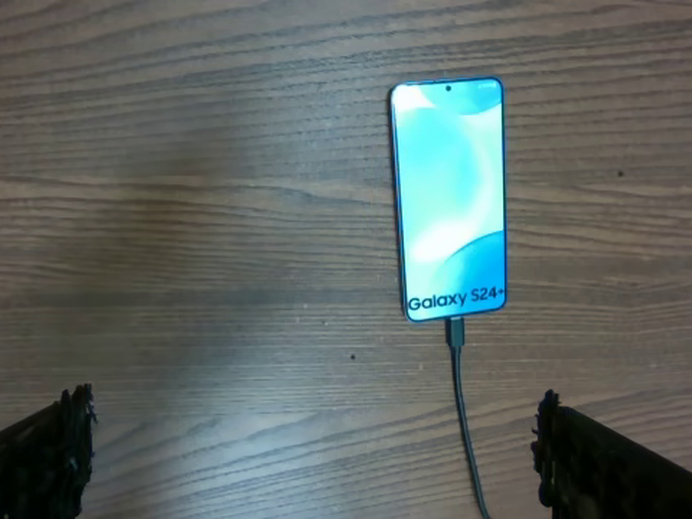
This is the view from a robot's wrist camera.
Input: Determine whether the gripper is lined up with the phone at (450,199) to a tolerance of 2 in. Yes or no?
Output: no
Input: Along the gripper's pointing direction, would the phone at (450,199) lie beyond a 4 in advance? Yes or no?
Output: yes
